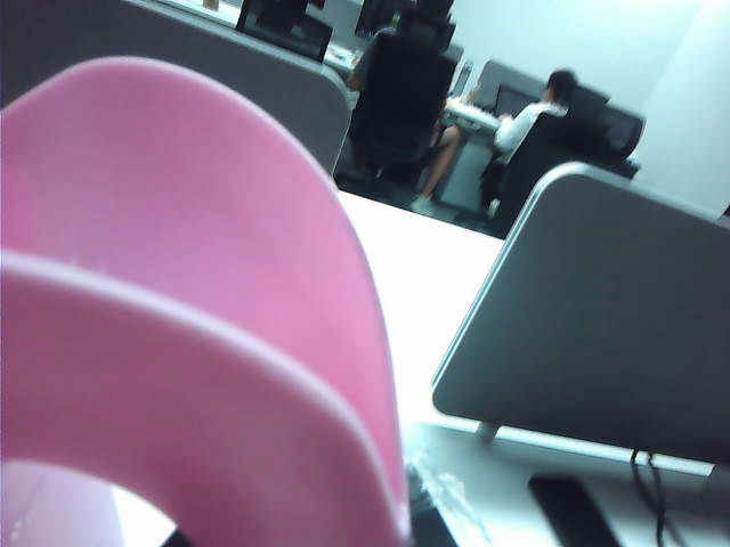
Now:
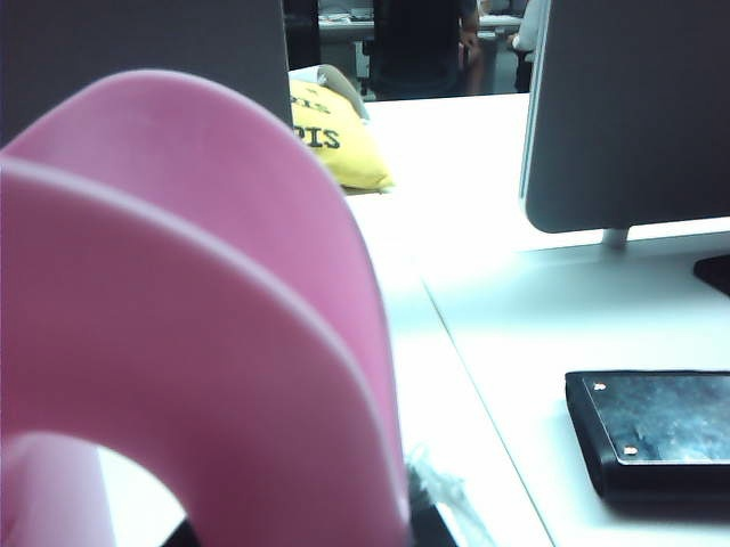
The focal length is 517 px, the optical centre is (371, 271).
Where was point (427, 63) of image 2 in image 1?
[405, 131]
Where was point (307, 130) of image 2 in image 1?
hidden
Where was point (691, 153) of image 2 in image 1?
[556, 396]
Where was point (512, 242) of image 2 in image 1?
[414, 406]
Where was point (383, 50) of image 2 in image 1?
[368, 105]
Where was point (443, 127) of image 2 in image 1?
[396, 245]
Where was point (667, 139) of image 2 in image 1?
[543, 383]
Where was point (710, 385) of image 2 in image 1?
out of view
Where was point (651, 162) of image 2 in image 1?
[527, 394]
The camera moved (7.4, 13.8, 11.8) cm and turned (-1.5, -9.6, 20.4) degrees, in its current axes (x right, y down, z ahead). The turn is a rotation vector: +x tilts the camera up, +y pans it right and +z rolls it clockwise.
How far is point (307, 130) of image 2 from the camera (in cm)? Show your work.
Same point in image 1: hidden, so can't triangulate
Estimated depth ≈ 65.2 cm
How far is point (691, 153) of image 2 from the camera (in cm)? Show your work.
Same point in image 1: (556, 396)
Lens distortion: small
Corrected for the turn = (556, 396) rotated by (1.5, 9.6, -20.4) degrees = (692, 298)
Parallax in y = 298 - 153 = 145 px
Pixels from centre = 298 - 271 = 27 px
Depth = (focal length · move down - pixels from centre · move ahead) / parallax = (517 · 13.8 - 27 · 11.8) / 145 = (7134.6 - 318.6) / 145 = 6816 / 145 = 47.0 cm
